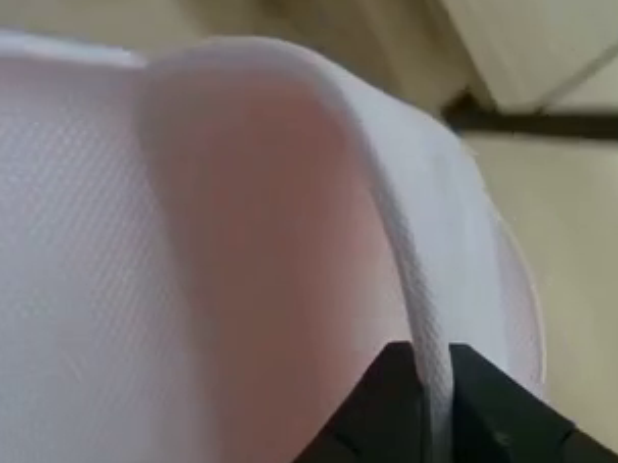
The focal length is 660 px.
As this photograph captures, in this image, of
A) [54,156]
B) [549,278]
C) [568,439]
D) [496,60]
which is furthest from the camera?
[549,278]

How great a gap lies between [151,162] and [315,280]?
0.038m

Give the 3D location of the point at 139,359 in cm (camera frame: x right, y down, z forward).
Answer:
(-3.2, 2.5, 13.0)

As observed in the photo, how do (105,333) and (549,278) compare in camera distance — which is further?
(549,278)

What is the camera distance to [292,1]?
0.240 metres

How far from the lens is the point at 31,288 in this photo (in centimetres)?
12.1

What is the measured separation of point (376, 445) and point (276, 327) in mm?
66

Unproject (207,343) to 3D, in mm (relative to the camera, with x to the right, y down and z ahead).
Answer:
(-20, 22, 135)

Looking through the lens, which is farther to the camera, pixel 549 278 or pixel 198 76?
pixel 549 278

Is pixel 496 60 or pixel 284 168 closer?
pixel 284 168

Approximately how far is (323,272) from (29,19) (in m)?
0.151

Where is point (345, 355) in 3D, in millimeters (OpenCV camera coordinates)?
(8, 25, 131)

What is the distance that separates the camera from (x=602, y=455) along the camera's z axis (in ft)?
0.212

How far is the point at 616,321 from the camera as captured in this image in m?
0.289

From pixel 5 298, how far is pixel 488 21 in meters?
0.163

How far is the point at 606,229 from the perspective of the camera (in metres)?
0.281

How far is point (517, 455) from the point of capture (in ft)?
0.217

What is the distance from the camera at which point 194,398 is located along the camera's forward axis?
134mm

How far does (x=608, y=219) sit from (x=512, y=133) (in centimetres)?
9.4

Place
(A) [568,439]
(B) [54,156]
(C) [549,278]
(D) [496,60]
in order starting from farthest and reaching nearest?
(C) [549,278], (D) [496,60], (B) [54,156], (A) [568,439]

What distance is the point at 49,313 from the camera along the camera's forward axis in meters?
0.122

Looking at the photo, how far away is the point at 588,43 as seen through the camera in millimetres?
220

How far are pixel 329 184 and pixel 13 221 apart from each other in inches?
2.13
